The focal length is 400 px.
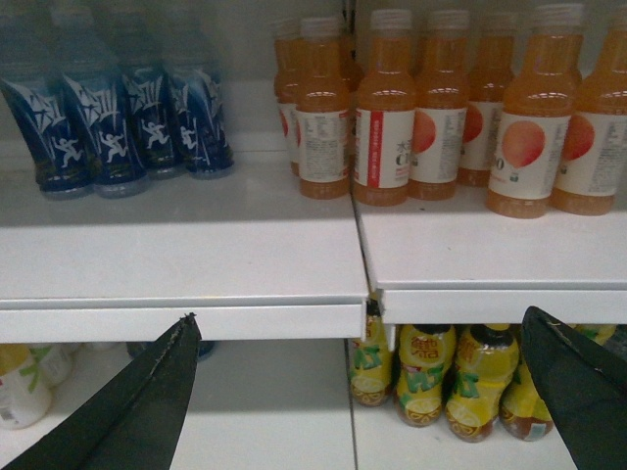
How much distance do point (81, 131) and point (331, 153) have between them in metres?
0.30

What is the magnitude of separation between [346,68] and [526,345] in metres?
0.42

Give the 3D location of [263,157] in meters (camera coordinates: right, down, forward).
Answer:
(-0.088, -0.133, 0.595)

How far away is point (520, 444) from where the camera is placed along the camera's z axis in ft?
1.67

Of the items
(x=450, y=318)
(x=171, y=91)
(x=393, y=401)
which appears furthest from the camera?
(x=393, y=401)

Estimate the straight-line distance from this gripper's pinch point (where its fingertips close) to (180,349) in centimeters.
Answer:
4.2

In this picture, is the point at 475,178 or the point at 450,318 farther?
the point at 475,178

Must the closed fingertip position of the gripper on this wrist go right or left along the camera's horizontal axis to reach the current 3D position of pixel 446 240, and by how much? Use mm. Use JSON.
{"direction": "right", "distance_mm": 109}

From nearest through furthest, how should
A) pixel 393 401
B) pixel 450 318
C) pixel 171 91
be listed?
pixel 450 318, pixel 171 91, pixel 393 401

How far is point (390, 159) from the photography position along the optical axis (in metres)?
0.41

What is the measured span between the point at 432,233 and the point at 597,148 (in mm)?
183

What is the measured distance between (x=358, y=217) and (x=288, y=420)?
1.018 ft

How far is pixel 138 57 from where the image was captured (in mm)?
470

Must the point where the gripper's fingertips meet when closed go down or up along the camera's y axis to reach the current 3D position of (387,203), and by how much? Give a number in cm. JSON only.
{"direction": "up", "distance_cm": 6.9}

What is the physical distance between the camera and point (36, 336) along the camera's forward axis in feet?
1.05

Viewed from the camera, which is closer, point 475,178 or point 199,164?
point 475,178

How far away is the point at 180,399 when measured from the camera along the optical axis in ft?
0.29

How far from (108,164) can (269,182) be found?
197 millimetres

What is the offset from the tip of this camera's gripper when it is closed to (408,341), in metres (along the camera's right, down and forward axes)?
(0.094, 0.092, 0.366)

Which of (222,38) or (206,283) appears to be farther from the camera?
(222,38)

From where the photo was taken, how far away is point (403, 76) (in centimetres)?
39.4

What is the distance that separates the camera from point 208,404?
1.884ft

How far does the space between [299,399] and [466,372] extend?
9.77 inches

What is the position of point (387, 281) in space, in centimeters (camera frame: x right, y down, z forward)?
(5.2, 2.9, 31.0)

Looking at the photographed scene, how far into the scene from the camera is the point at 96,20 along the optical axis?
453 millimetres

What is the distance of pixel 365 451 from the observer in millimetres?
505

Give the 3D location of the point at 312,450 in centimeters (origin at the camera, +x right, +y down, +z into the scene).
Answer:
(-1.2, 26.8, 50.8)
